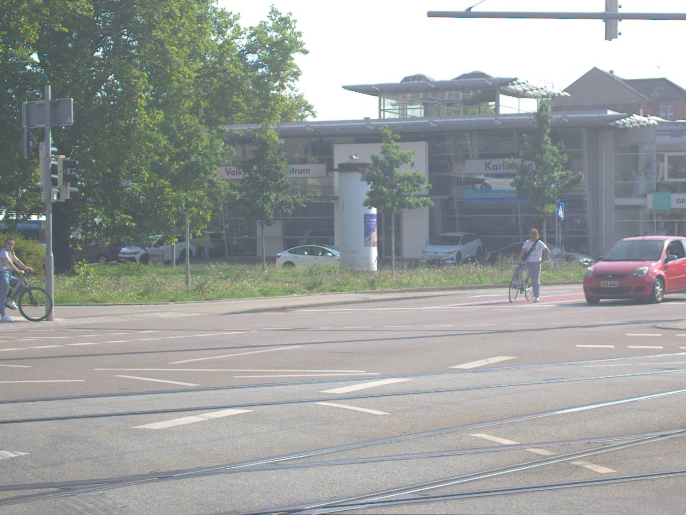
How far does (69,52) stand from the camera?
54.8 m

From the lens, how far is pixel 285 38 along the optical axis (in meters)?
55.8

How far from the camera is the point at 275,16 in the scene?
57283 mm

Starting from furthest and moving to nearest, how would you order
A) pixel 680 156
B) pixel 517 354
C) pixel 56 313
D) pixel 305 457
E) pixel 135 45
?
pixel 680 156, pixel 135 45, pixel 56 313, pixel 517 354, pixel 305 457

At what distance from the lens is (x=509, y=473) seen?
9.25 m

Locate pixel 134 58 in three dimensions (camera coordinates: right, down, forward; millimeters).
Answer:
(-7516, -7136, 53151)

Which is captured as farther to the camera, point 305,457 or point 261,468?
point 305,457

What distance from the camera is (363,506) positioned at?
26.7 feet

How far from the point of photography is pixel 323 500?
8.36 meters

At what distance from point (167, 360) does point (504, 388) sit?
4.60 m

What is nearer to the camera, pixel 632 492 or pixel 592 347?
pixel 632 492

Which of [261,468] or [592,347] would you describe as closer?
[261,468]

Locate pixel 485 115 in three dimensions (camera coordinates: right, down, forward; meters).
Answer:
(7.17, -7.08, 73.60)

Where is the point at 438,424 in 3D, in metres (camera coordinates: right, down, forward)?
(0.75, 1.30, 11.46)

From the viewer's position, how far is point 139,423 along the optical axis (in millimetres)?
11547

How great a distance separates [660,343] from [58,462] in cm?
1148

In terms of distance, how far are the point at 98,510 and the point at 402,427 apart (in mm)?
3827

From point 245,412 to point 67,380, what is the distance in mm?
3188

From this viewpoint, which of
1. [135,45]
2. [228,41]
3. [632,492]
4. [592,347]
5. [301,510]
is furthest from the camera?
[135,45]

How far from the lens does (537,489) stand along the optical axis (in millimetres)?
8572

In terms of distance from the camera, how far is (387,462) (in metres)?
9.58

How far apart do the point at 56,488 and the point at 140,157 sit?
137ft

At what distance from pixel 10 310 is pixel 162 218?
28.5 metres
